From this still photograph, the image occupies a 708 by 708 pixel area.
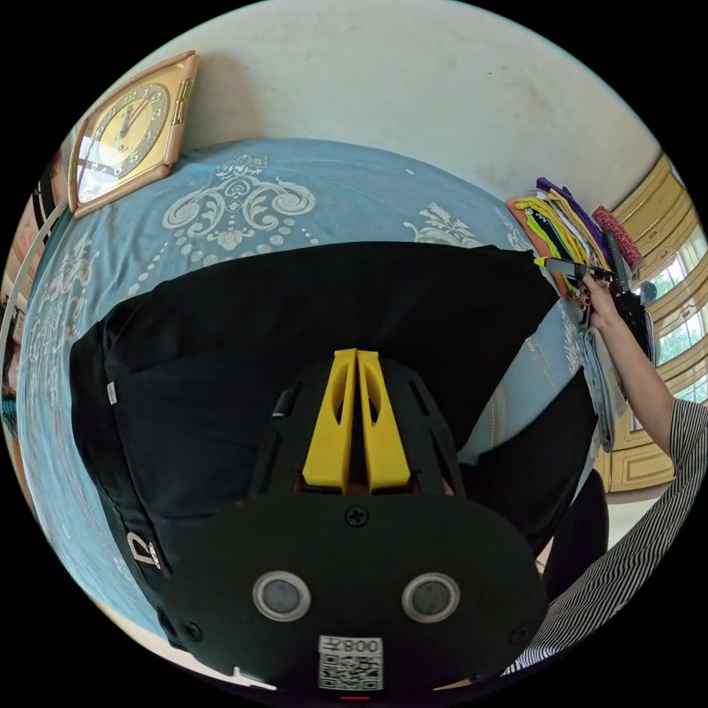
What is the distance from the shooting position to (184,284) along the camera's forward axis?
0.489ft

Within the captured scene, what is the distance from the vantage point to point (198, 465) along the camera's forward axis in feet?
0.385

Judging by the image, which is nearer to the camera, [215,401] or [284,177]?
[215,401]

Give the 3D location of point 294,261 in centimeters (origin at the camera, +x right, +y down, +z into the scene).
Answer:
(-6.0, -9.7, 18.9)

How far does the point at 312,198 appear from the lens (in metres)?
0.247

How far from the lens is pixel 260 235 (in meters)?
0.207

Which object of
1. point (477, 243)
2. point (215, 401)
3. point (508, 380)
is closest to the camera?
point (215, 401)

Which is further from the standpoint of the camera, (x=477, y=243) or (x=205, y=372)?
(x=477, y=243)

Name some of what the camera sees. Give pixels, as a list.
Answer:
- black pants [295,331]

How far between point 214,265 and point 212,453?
17.6 cm

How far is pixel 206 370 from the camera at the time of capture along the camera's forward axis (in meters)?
0.148

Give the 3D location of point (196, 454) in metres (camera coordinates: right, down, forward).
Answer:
(-0.120, 0.072, 0.120)

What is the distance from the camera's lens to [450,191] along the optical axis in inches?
15.23

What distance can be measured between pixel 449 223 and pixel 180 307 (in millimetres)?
438

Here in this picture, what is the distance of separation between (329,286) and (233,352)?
4.27 inches

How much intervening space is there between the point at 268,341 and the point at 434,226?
1.080 ft

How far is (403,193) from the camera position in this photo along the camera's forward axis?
31.3 cm

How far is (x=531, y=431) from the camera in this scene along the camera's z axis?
22.1 cm
